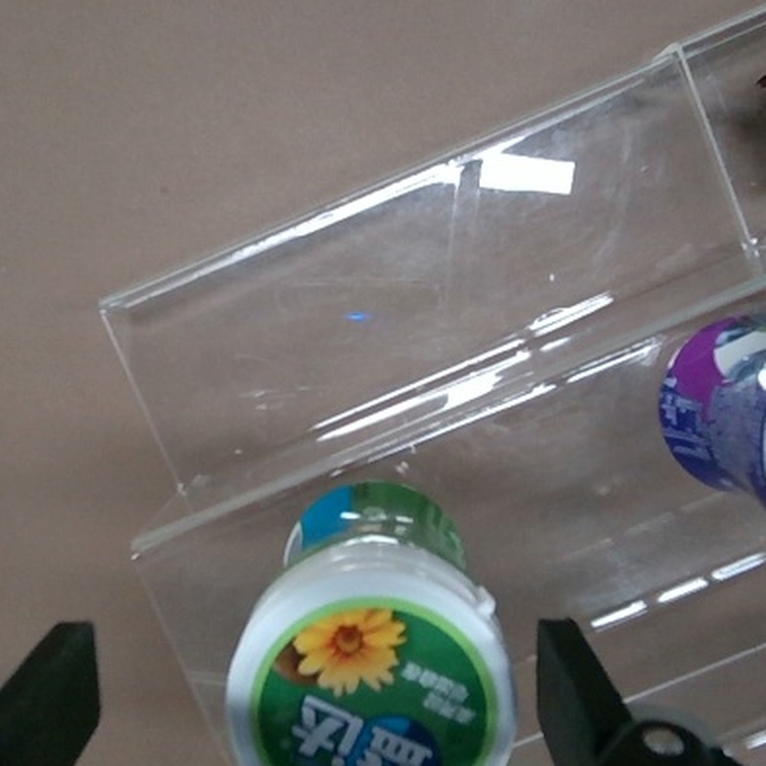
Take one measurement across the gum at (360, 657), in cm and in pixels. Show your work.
Real span ≈ 5.1 cm
Edges: (232, 657), (507, 657)
Span in pixels = 507 - 232 = 275 px
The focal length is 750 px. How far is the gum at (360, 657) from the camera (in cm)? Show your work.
Distance from the camera = focal length · real span / span in pixels = 750 · 5.1 / 275 = 13.9 cm
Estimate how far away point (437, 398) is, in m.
0.30
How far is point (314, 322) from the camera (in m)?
0.30
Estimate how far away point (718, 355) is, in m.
0.20
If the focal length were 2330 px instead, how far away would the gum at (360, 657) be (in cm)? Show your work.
Distance from the camera = focal length · real span / span in pixels = 2330 · 5.1 / 275 = 43.2 cm
